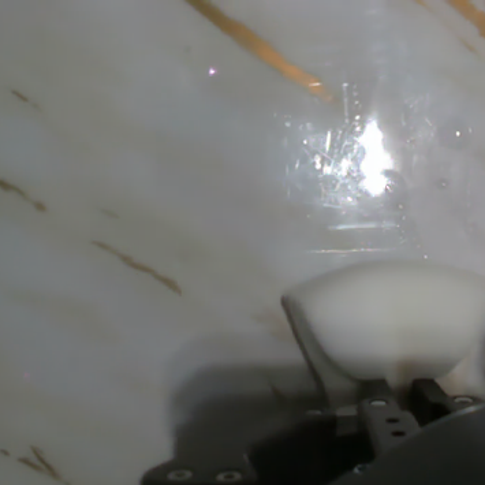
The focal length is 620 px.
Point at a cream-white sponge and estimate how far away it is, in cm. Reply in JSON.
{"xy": [391, 312], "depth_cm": 19.7}
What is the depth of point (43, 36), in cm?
23.5
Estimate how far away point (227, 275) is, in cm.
23.2
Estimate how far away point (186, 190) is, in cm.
23.3
